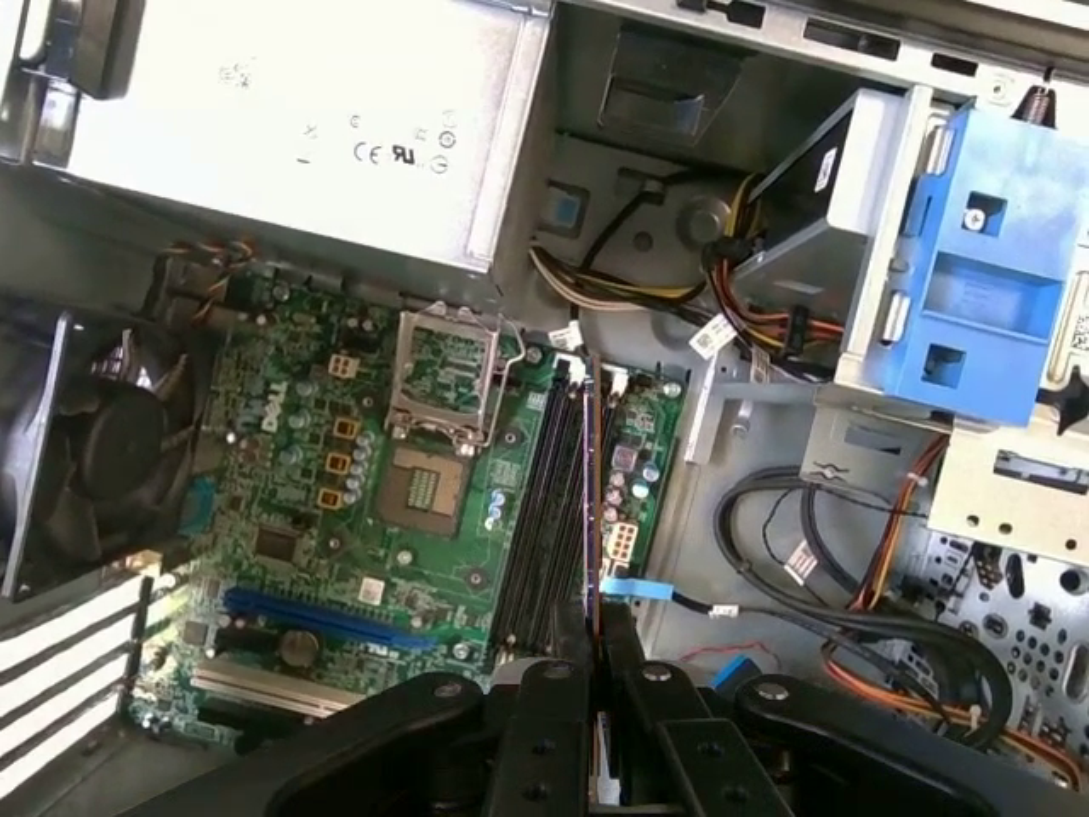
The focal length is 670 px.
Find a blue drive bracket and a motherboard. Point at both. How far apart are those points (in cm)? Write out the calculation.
Blue drive bracket: at (986, 290), depth ≈ 19.0 cm
Motherboard: at (290, 513), depth ≈ 34.4 cm
Offset in the image plane ≈ 27.1 cm
Depth offset = 34.4 − 19.0 = 15.4 cm
Total distance = √(offset in the image plane² + depth offset²) = √(27.1² + 15.4²) = 31.2 cm
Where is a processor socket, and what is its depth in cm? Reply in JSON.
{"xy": [426, 494], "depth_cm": 34.2}
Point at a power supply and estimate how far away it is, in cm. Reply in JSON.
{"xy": [290, 119], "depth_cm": 19.6}
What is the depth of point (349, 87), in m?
0.20
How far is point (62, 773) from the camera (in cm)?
30.7
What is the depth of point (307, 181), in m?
0.20
